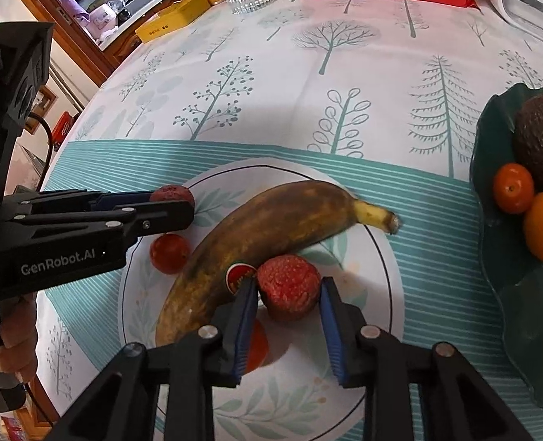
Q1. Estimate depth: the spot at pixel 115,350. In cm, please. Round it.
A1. The depth is 16 cm.

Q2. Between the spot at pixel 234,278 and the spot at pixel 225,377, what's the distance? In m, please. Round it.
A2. Roughly 0.06 m in a straight line.

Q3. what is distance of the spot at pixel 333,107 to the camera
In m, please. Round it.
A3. Around 0.18 m.

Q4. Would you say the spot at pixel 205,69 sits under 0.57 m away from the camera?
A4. yes

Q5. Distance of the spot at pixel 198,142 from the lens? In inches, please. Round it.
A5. Maybe 8 in.

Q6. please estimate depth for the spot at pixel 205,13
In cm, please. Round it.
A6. It's 40 cm away.

